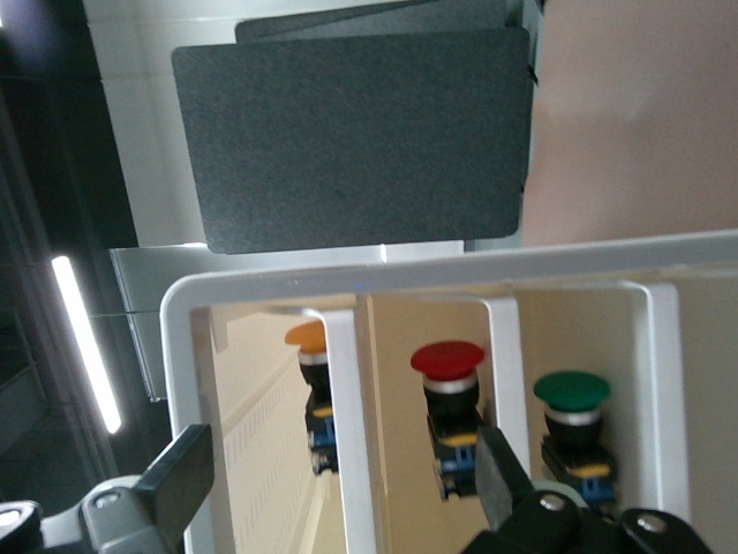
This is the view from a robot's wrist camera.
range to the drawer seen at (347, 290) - 7 inches
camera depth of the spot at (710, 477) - 9 inches
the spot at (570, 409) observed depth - 9 inches
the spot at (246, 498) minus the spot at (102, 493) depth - 5 inches
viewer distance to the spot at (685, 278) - 8 inches
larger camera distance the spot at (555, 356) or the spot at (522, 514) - the spot at (555, 356)
